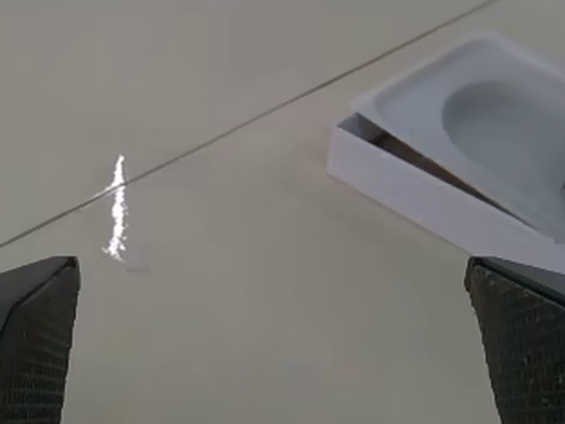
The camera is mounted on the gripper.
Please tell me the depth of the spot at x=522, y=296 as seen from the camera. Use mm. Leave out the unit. 90
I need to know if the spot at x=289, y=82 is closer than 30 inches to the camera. Yes.
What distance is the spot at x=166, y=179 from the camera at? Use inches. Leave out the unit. 10.4
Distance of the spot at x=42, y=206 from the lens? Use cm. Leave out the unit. 24.5
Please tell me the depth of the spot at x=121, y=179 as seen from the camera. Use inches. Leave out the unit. 10.3
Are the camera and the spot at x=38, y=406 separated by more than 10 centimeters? No.
